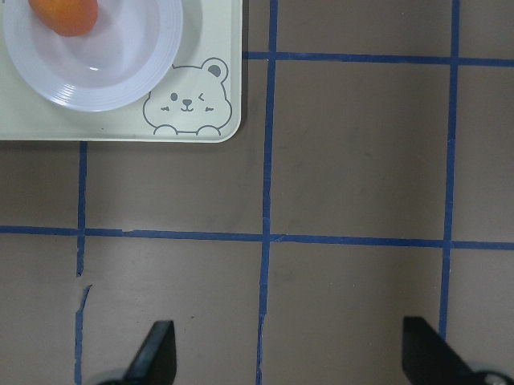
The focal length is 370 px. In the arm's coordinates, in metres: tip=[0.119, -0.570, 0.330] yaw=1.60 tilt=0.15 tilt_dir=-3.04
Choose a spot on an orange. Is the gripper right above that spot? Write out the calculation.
Orange: pixel (72, 18)
Going straight down, the gripper lands at: (272, 245)
Error right in the picture ≈ -0.226 m
Error up in the picture ≈ 0.277 m
Picture right, in the arm's axes = (cos(yaw), sin(yaw)) = (cos(1.60), sin(1.60)) = (-0.029, 1.000)
Picture up, in the arm's axes = (-sin(yaw), cos(yaw)) = (-1.000, -0.029)
Move = error right × picture right + error up × picture up = -0.226 × (-0.029, 1.000) + 0.277 × (-1.000, -0.029) = (-0.270, -0.234) m
Target = tip + move = (0.119, -0.570) + (-0.270, -0.234) = (-0.151, -0.804) m
Distance to move = √((-0.270)² + (-0.234)²) = 0.357 m
Lined up (within 0.02 m)? 0.357 ≥ 0.02, so no
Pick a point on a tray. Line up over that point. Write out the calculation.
Tray: pixel (193, 106)
Going straight down, the gripper lands at: (272, 245)
Error right in the picture ≈ -0.097 m
Error up in the picture ≈ 0.185 m
Picture right, in the arm's axes = (cos(yaw), sin(yaw)) = (cos(1.60), sin(1.60)) = (-0.029, 1.000)
Picture up, in the arm's axes = (-sin(yaw), cos(yaw)) = (-1.000, -0.029)
Move = error right × picture right + error up × picture up = -0.097 × (-0.029, 1.000) + 0.185 × (-1.000, -0.029) = (-0.182, -0.102) m
Target = tip + move = (0.119, -0.570) + (-0.182, -0.102) = (-0.063, -0.672) m
Distance to move = √((-0.182)² + (-0.102)²) = 0.209 m
Lined up before moving (within 0.02 m)? 0.209 ≥ 0.02, so no
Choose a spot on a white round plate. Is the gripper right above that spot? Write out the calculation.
White round plate: pixel (100, 70)
Going straight down, the gripper lands at: (272, 245)
Error right in the picture ≈ -0.217 m
Error up in the picture ≈ 0.234 m
Picture right, in the arm's axes = (cos(yaw), sin(yaw)) = (cos(1.60), sin(1.60)) = (-0.029, 1.000)
Picture up, in the arm's axes = (-sin(yaw), cos(yaw)) = (-1.000, -0.029)
Move = error right × picture right + error up × picture up = -0.217 × (-0.029, 1.000) + 0.234 × (-1.000, -0.029) = (-0.228, -0.224) m
Target = tip + move = (0.119, -0.570) + (-0.228, -0.224) = (-0.109, -0.794) m
Distance to move = √((-0.228)² + (-0.224)²) = 0.320 m
Lined up (within 0.02 m)? 0.320 ≥ 0.02, so no
